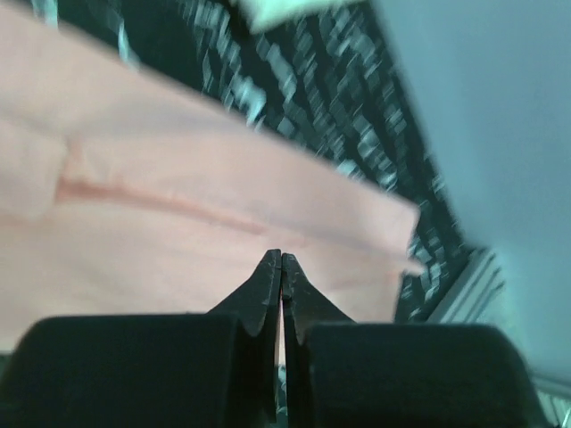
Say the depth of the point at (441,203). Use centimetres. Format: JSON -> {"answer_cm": 54.4}
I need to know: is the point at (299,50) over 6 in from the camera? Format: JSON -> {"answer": true}
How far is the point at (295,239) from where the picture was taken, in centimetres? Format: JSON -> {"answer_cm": 37.1}
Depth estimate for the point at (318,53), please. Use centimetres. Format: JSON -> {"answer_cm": 41.1}
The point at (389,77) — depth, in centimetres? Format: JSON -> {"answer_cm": 48.8}
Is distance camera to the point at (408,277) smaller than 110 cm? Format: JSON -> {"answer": true}
